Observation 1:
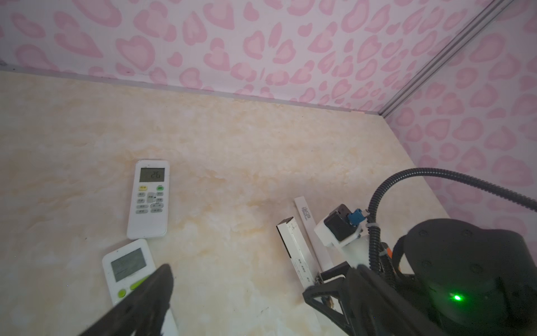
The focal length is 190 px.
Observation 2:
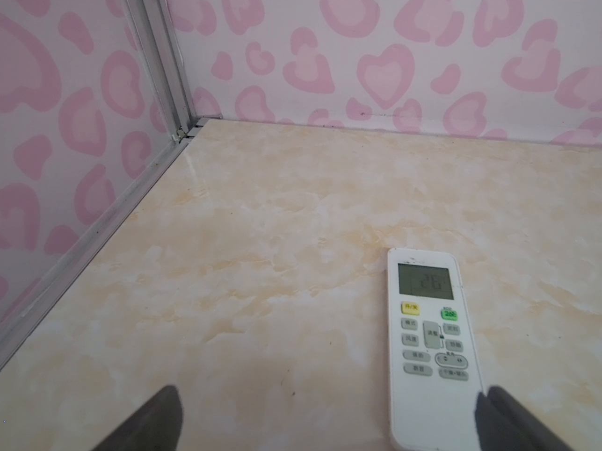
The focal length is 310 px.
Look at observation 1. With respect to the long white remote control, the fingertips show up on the right side of the frame.
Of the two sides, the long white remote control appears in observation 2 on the right.
